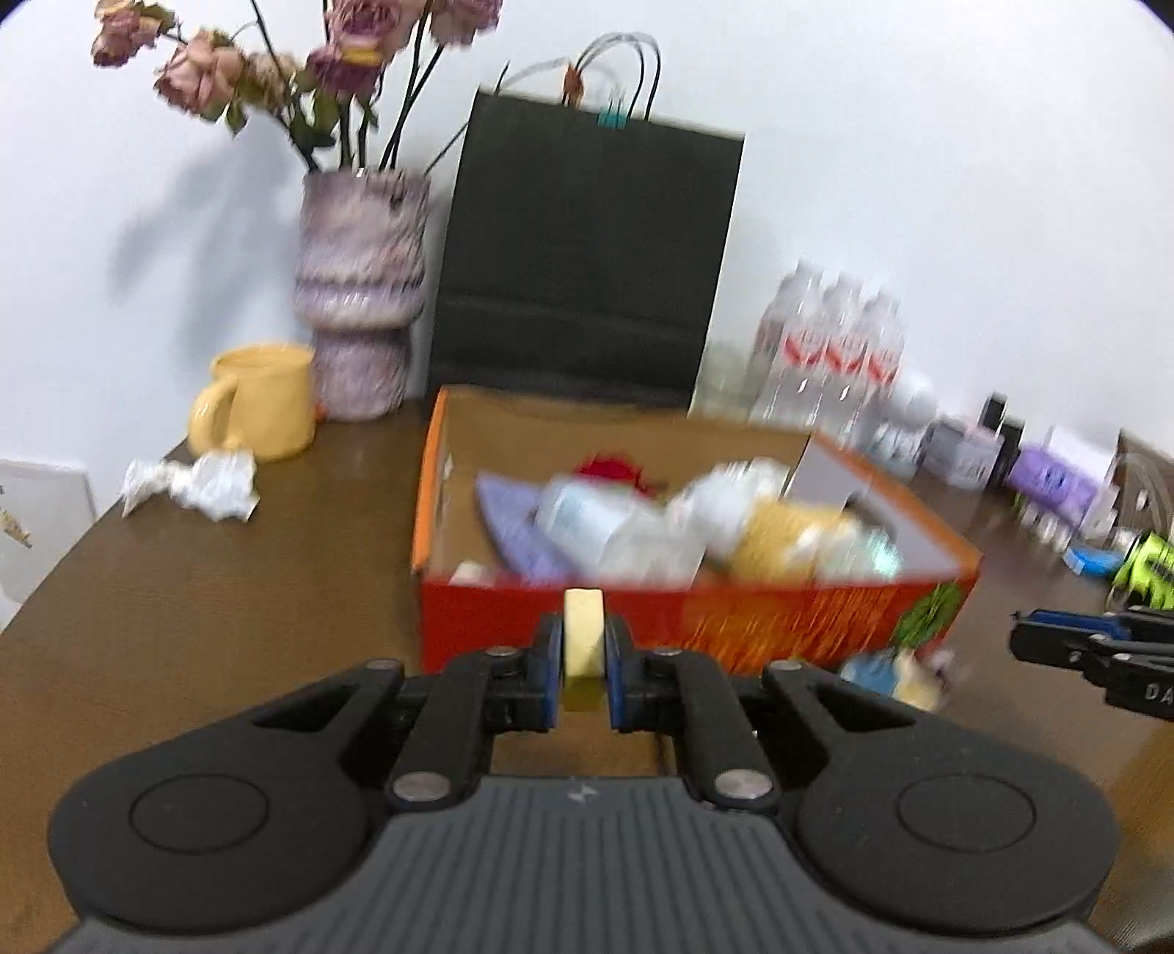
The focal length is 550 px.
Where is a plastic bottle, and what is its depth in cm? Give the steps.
Pixel: (588, 518)
Edge pixels: (535, 520), (701, 555)
Span in the image = sqrt((701 - 535)^2 + (555 - 520)^2) = 170 px
Physical span: about 9.9 cm
Depth = focal length * physical span / span in the image = 550 * 9.9 / 170 = 32.0 cm
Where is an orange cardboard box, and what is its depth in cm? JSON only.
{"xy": [734, 617], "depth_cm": 24.0}
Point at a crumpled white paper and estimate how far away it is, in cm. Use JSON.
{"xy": [195, 485], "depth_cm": 32.2}
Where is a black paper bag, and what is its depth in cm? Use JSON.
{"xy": [588, 257], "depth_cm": 46.6}
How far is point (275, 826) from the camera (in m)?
0.046
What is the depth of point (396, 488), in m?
0.402
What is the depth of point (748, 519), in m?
0.334
